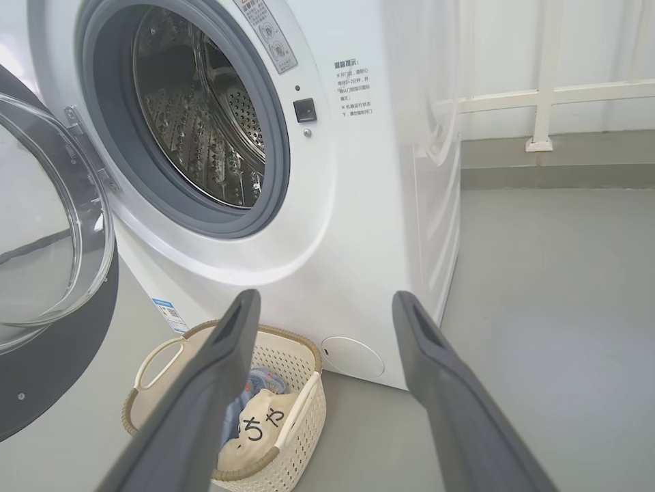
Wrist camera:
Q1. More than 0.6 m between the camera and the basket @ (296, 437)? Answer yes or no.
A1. no

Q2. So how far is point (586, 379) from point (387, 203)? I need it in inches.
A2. 18.1 in

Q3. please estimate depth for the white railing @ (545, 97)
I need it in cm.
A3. 102.1 cm

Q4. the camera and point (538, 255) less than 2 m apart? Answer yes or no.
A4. yes

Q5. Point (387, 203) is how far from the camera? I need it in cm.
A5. 36.1 cm

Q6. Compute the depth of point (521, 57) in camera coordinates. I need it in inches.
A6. 40.8 in

